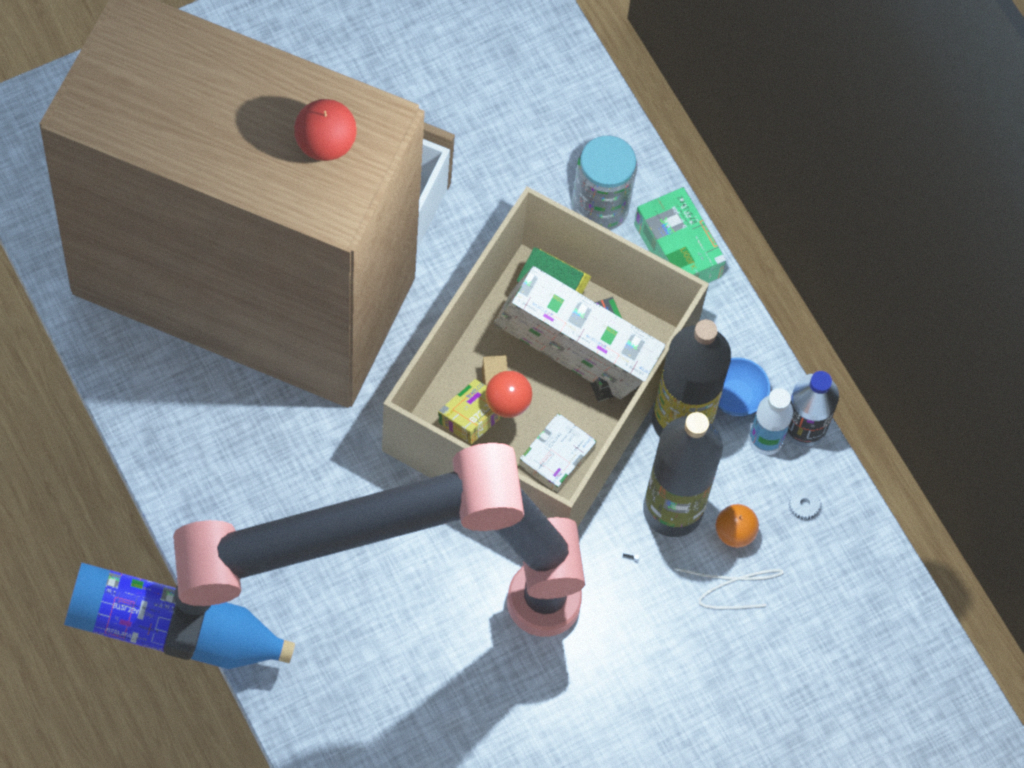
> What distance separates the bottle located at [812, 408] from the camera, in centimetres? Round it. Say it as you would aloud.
four hundred eighteen centimetres
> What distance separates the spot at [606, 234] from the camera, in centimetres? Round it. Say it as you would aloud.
four hundred twenty-three centimetres
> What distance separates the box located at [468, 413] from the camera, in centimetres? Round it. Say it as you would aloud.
four hundred nineteen centimetres
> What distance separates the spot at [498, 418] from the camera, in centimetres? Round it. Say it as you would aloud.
four hundred twenty-one centimetres
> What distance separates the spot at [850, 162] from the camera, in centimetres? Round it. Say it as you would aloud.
four hundred sixty-eight centimetres
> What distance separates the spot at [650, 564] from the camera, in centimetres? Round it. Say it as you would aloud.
four hundred twenty centimetres
